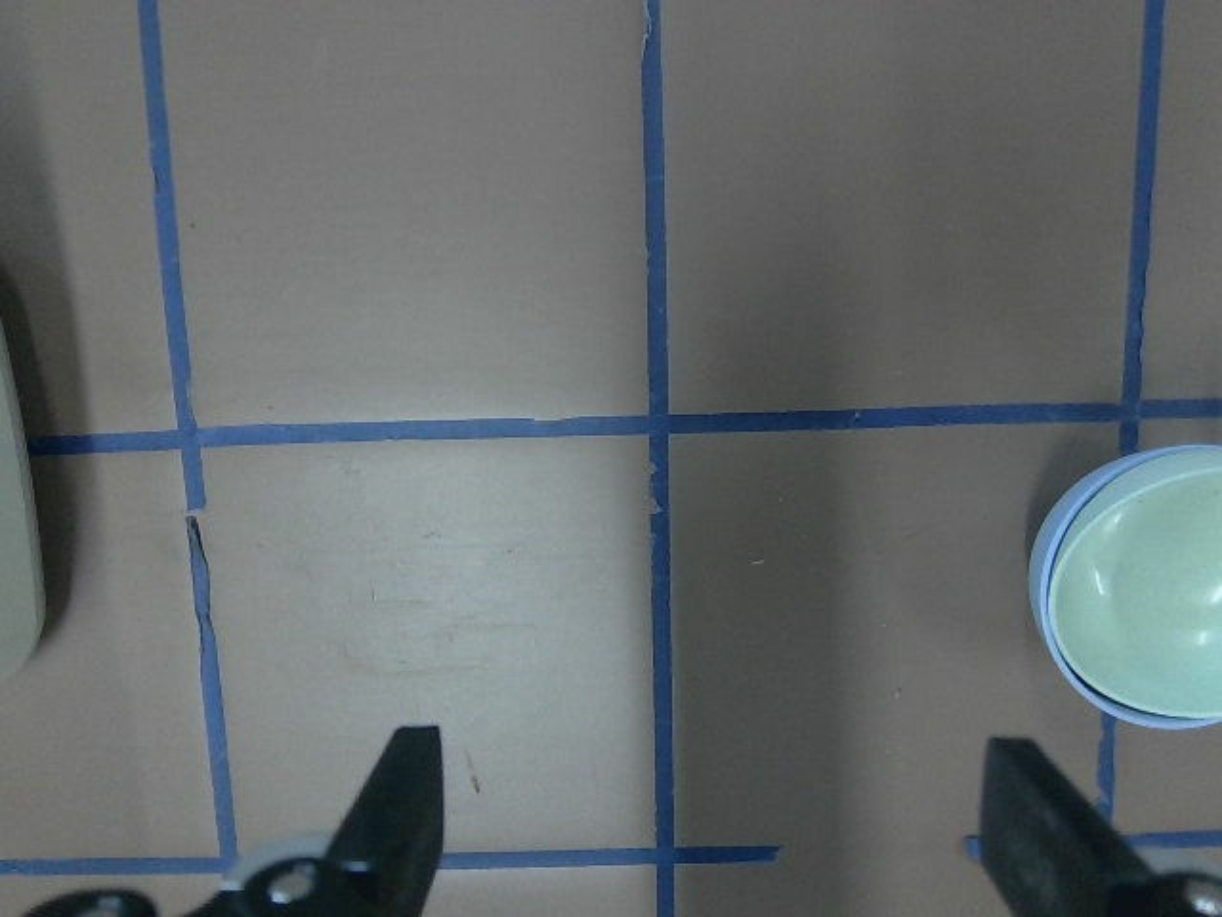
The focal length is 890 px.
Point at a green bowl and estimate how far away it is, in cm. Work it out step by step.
Pixel: (1135, 600)
Endpoints: (1135, 470), (1135, 707)
Apparent size = 707 − 470 = 237 px
Physical size ≈ 11.6 cm
Depth = focal length × physical size ÷ apparent size = 890 × 11.6 ÷ 237 = 43.6 cm
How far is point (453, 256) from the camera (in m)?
0.446
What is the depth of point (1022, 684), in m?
0.480
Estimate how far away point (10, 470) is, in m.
0.438
